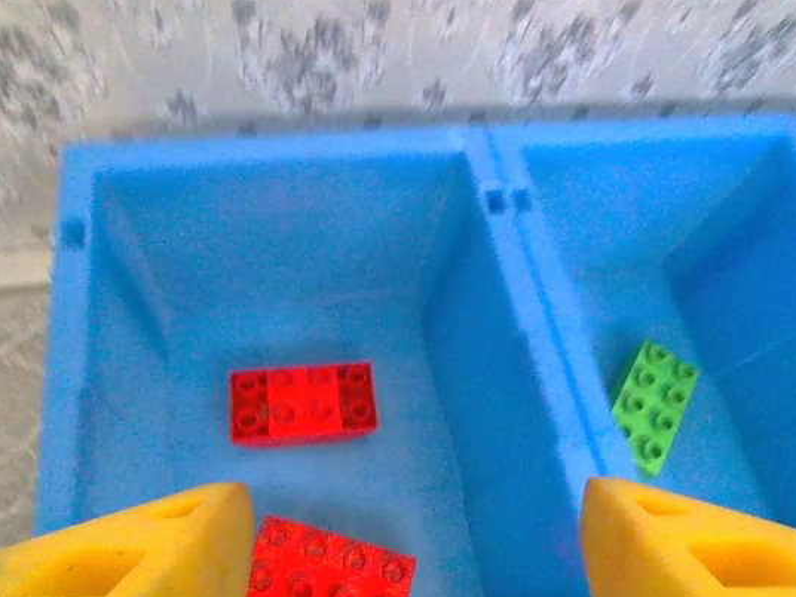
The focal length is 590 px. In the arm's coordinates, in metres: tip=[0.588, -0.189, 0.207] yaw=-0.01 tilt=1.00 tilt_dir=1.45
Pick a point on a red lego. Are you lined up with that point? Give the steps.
Red lego: pixel (288, 404)
Spot straight below the gripper: (348, 589)
Offset right in the picture ≈ -0.030 m
Offset up in the picture ≈ 0.073 m
Picture right, in the arm's axes = (cos(yaw), sin(yaw)) = (cos(-0.01), sin(-0.01)) = (1.000, -0.010)
Picture up, in the arm's axes = (-sin(yaw), cos(yaw)) = (0.010, 1.000)
Move = offset right × picture right + offset up × picture up = -0.030 × (1.000, -0.010) + 0.073 × (0.010, 1.000) = (-0.029, 0.073) m
New position = tip + move = (0.588, -0.189) + (-0.029, 0.073) = (0.559, -0.116) m
Length of the move = √((-0.029)² + 0.073²) = 0.079 m
Lined up (within 0.02 m)? 0.079 ≥ 0.02, so no
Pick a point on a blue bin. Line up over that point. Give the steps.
Blue bin: pixel (216, 256)
Spot straight below the gripper: (348, 589)
Offset right in the picture ≈ -0.065 m
Offset up in the picture ≈ 0.124 m
Picture right, in the arm's axes = (cos(yaw), sin(yaw)) = (cos(-0.01), sin(-0.01)) = (1.000, -0.010)
Picture up, in the arm's axes = (-sin(yaw), cos(yaw)) = (0.010, 1.000)
Move = offset right × picture right + offset up × picture up = -0.065 × (1.000, -0.010) + 0.124 × (0.010, 1.000) = (-0.064, 0.125) m
New position = tip + move = (0.588, -0.189) + (-0.064, 0.125) = (0.524, -0.064) m
Length of the move = √((-0.064)² + 0.125²) = 0.140 m
Lined up before moving (within 0.02 m)? 0.140 ≥ 0.02, so no
